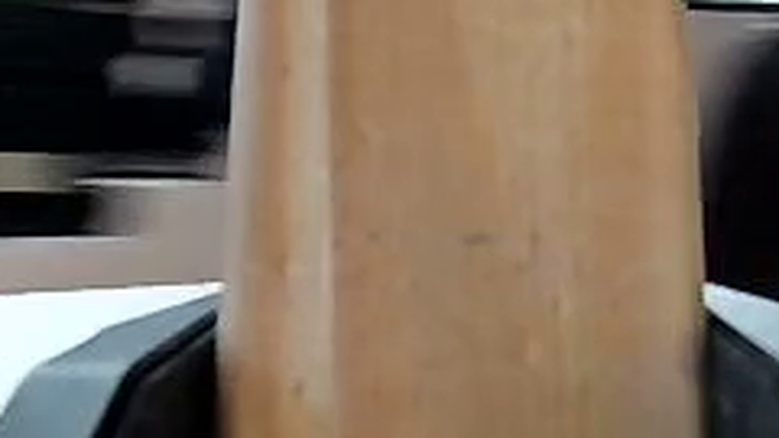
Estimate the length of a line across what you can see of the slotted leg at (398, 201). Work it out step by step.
Real span ≈ 3.8 cm
Edge pixels: (235, 201), (696, 201)
Apparent span = 696 - 235 = 461 px
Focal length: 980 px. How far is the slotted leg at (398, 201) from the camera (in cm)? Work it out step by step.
Distance from the camera = focal length × real span / apparent span = 980 × 3.8 / 461 = 8.1 cm
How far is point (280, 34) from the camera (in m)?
0.08
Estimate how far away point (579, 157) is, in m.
0.08
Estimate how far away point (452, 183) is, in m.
0.08
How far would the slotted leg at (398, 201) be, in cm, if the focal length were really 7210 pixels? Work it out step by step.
Distance from the camera = focal length × real span / apparent span = 7210 × 3.8 / 461 = 59.4 cm
